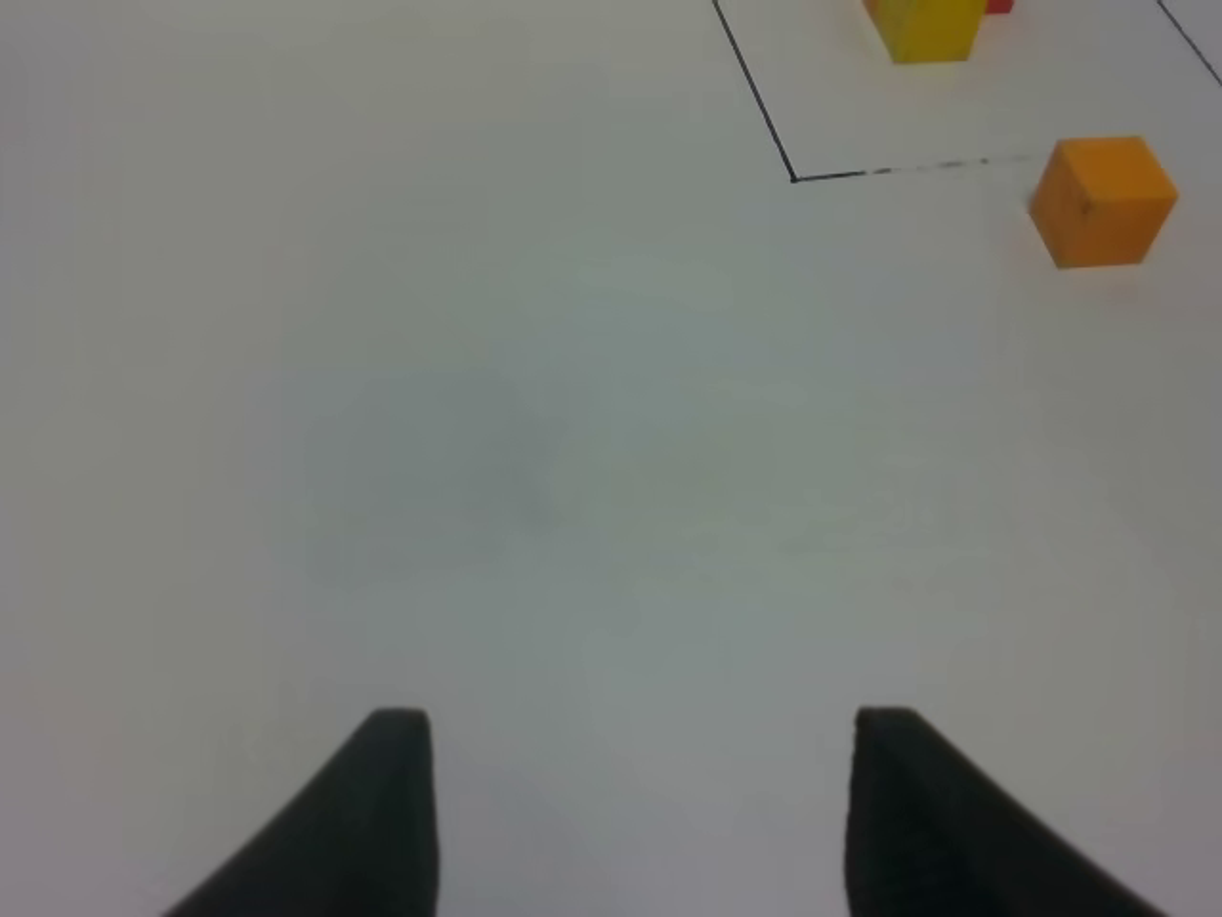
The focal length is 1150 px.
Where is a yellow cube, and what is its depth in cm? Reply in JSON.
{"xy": [923, 29], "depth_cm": 59.9}
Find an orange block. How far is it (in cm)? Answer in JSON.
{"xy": [1104, 199], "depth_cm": 49.3}
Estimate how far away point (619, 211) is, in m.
0.530
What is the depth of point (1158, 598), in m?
0.418
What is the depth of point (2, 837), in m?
0.344
